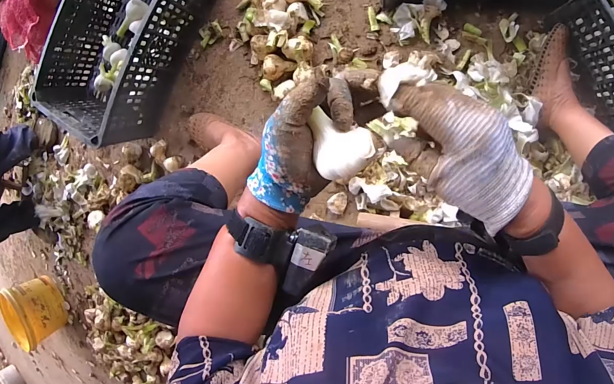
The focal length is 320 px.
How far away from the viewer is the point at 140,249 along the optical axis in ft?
1.032

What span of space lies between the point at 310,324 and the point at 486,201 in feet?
0.537

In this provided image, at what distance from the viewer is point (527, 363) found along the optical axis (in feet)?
0.532

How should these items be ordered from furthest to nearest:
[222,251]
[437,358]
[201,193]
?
[201,193]
[222,251]
[437,358]

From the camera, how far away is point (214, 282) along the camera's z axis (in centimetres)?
29.3

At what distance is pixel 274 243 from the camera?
0.299 meters

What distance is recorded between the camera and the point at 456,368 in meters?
0.185

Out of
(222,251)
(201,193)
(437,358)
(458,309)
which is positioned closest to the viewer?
(437,358)

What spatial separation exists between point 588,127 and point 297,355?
58.4 centimetres

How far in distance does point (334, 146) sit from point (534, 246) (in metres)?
0.190

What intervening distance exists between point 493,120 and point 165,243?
1.097ft

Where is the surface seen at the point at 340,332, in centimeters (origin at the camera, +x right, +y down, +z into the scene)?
(2.3, 10.7, 22.8)

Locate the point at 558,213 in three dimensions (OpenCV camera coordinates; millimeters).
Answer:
(210, 20, 213)

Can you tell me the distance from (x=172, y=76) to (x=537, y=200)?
0.764 metres

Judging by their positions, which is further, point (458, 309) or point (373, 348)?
point (458, 309)

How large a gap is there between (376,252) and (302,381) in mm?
159

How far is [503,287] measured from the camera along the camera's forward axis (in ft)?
0.784

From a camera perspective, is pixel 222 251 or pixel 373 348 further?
pixel 222 251

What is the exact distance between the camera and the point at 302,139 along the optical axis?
25.8cm

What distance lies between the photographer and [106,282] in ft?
1.001

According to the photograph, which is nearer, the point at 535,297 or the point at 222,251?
the point at 535,297

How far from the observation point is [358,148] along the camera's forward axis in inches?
9.92

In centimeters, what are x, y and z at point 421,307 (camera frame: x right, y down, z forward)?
(9.2, 9.6, 24.2)
